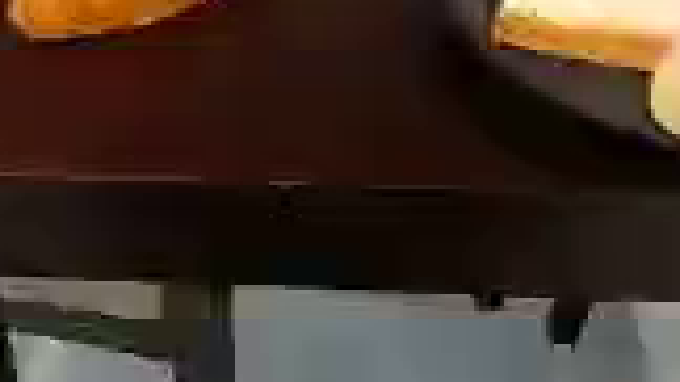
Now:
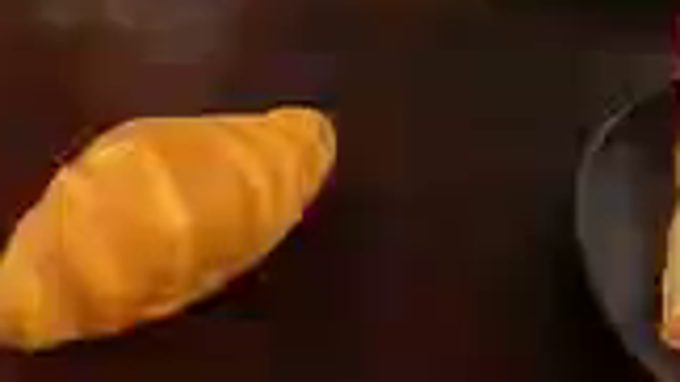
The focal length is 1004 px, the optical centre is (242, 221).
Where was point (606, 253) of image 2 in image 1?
out of view
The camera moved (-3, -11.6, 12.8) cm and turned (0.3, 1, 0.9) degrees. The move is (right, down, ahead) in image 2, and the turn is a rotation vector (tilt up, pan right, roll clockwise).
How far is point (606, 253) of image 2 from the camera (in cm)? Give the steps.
Same point in image 1: out of view, so can't triangulate
Depth by eye ~ 34.0 cm
